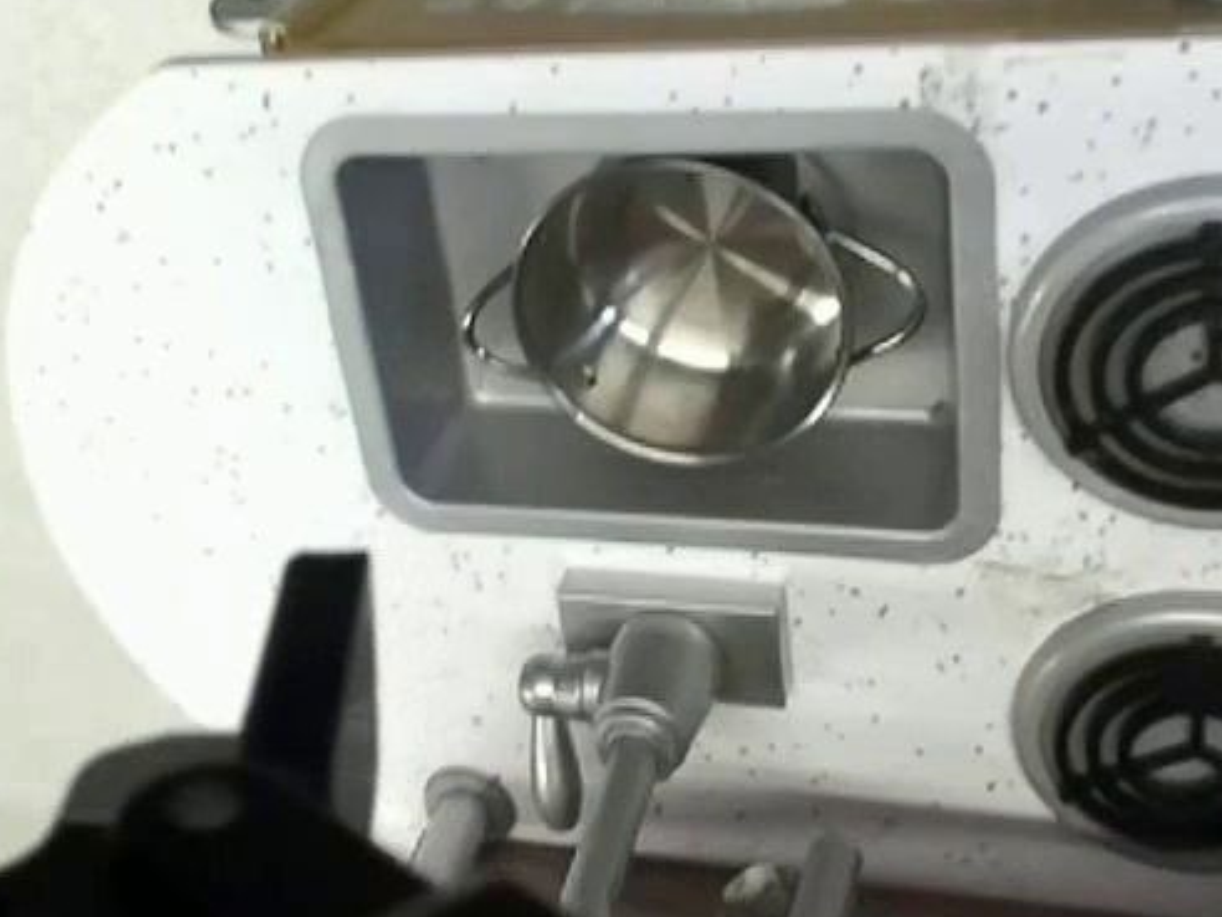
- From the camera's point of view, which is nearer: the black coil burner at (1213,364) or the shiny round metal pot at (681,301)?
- The black coil burner.
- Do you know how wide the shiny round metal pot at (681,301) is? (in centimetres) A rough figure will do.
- 13 cm.
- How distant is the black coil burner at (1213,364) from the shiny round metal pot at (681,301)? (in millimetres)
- 201 mm.
